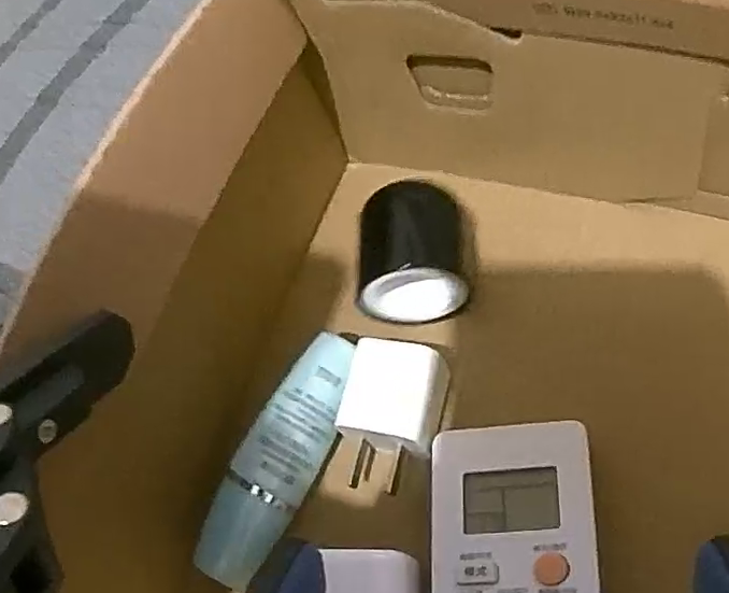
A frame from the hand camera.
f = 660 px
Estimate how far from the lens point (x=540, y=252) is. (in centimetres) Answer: 23.0
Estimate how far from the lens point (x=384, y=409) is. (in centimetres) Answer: 19.4
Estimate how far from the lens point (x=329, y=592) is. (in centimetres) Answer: 17.2
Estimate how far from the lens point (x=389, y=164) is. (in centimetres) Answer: 26.6
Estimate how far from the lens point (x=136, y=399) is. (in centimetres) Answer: 17.8
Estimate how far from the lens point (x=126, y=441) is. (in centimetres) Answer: 17.7
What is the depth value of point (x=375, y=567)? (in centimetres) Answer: 17.2
